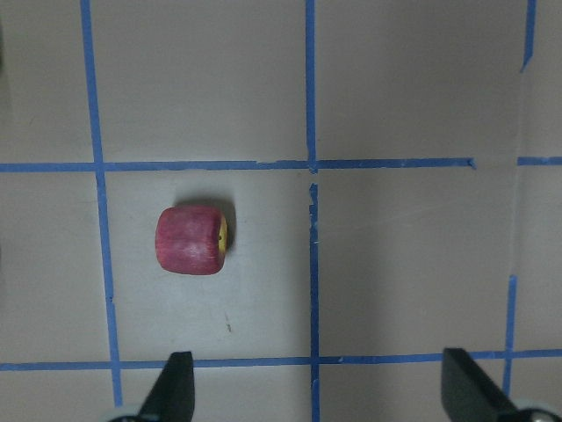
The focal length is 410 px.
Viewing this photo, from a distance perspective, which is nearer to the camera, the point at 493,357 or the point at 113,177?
the point at 113,177

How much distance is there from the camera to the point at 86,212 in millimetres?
459

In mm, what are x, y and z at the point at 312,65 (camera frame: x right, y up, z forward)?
(30, 158, 443)

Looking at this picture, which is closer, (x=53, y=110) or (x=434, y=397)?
(x=53, y=110)

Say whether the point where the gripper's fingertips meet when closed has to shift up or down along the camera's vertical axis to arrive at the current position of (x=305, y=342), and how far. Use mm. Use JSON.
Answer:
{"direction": "down", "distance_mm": 101}

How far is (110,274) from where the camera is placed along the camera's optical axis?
472mm

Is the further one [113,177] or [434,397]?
[434,397]

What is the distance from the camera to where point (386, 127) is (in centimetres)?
45.5

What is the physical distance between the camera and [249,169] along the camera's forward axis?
1.504ft

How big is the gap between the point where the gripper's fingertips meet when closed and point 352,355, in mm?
364

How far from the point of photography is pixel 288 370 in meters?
0.497

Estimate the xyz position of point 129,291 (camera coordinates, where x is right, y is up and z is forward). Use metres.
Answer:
(-0.182, -0.095, 0.476)

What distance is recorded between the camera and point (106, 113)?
443mm

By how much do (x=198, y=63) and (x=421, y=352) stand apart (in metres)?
0.428

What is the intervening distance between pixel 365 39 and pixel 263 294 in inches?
12.17

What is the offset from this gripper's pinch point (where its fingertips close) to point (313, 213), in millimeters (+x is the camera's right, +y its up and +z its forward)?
(21, 55, 308)

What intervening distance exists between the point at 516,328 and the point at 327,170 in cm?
30.6

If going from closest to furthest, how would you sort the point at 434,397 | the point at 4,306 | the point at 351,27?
the point at 351,27 < the point at 4,306 < the point at 434,397

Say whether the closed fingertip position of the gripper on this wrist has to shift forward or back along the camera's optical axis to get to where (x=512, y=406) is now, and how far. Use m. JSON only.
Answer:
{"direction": "back", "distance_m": 0.049}

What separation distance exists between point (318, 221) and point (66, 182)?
0.287 meters

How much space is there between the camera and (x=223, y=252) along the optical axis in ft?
1.429

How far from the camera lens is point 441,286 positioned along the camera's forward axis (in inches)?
19.15

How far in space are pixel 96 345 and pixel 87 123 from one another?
0.853 ft

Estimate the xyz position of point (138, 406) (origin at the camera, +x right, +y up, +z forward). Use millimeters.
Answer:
(-180, -241, 498)

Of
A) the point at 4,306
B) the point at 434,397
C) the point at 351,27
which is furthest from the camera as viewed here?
the point at 434,397

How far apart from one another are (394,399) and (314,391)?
0.332 feet

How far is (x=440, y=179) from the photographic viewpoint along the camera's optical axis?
0.466 metres
